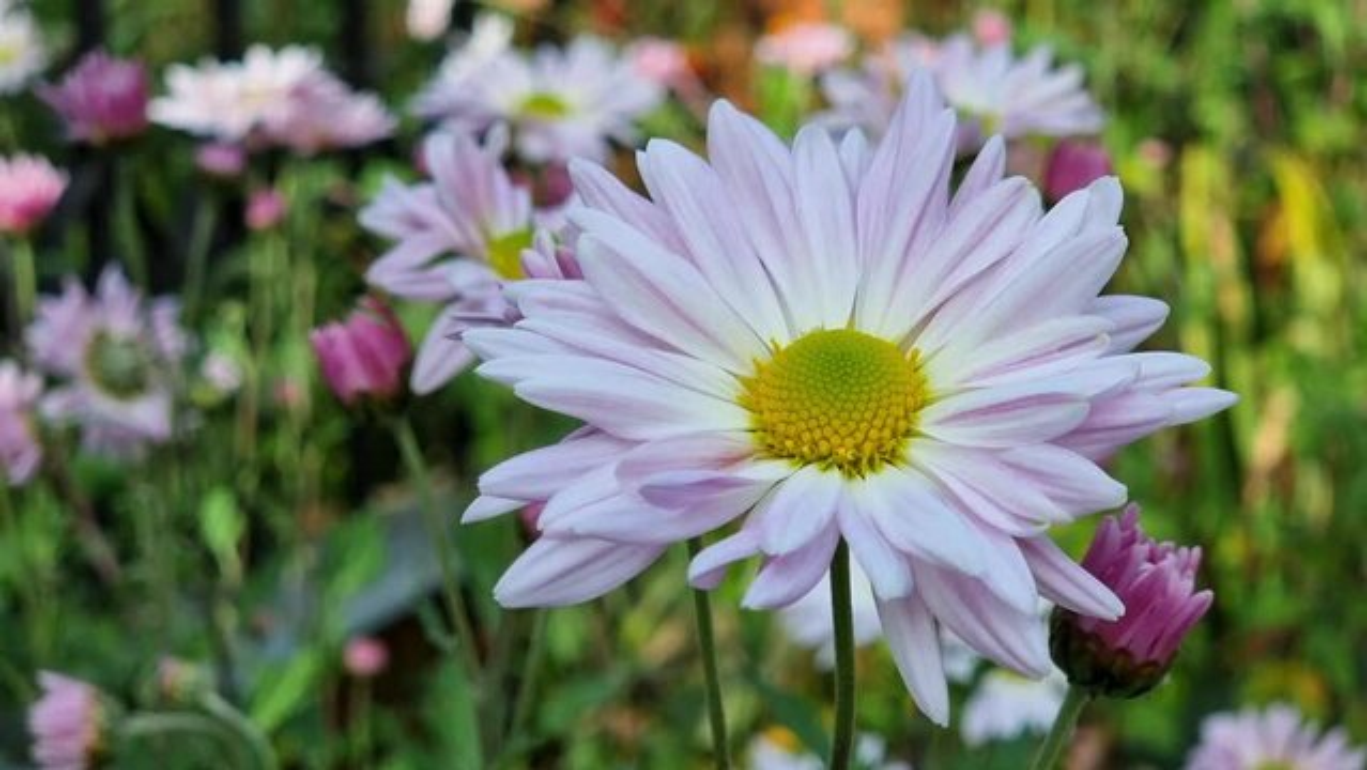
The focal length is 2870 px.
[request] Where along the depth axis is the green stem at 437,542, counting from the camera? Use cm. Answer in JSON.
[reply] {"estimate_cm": 32.3}
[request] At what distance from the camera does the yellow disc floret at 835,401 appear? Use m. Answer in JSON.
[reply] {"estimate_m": 0.253}
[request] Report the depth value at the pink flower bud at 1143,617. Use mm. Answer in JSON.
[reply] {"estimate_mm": 257}
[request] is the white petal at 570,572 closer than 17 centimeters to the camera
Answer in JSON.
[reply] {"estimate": false}
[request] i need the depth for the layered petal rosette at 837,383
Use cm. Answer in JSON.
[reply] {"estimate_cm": 25.6}
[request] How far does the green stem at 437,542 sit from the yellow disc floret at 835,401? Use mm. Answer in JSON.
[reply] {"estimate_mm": 82}
